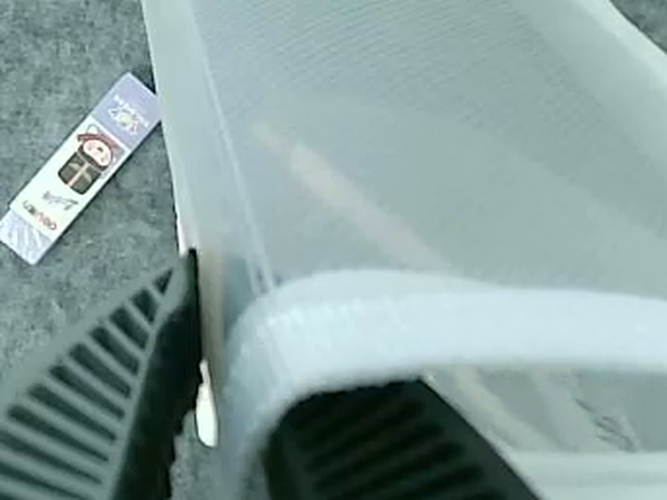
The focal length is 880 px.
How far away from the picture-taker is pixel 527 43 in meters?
0.261

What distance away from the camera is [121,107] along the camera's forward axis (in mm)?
251

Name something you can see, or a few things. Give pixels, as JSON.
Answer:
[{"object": "clear mesh pouch", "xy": [452, 164]}]

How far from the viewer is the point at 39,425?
95mm

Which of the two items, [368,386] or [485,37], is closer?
[368,386]

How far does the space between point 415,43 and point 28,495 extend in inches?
7.48

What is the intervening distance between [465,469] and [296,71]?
0.151 meters

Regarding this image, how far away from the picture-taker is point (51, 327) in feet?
0.834

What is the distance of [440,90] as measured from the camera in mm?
239

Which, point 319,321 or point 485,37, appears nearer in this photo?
point 319,321

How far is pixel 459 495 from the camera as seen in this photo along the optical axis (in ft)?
0.290

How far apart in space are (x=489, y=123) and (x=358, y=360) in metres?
0.146

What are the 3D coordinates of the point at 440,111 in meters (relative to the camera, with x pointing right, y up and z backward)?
(0.029, 0.037, -0.233)

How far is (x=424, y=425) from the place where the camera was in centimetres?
9.8

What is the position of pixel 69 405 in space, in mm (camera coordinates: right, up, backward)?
(-30, -17, -99)

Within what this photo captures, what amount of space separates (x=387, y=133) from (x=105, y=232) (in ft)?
0.297

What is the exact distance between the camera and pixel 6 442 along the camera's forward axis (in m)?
0.093

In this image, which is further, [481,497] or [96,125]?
[96,125]
